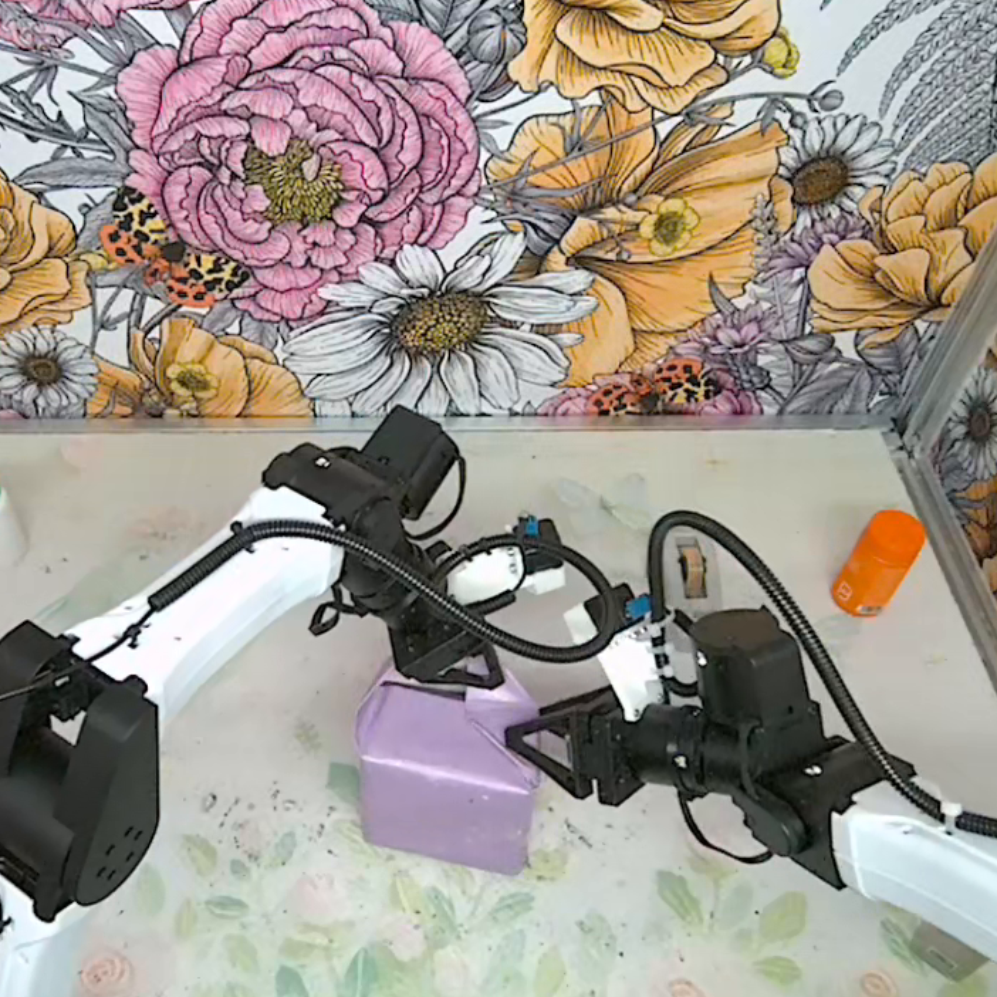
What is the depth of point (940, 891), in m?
0.562
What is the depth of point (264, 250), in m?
1.114
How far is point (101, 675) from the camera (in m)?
0.542
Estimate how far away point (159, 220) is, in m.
1.083
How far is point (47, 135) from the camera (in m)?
1.016
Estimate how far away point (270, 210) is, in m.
1.079
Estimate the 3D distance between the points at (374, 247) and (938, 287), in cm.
60.7
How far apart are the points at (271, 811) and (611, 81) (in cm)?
72.3
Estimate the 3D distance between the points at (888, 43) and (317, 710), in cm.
79.1
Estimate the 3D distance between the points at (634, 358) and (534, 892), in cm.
61.5
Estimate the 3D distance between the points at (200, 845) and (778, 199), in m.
0.826
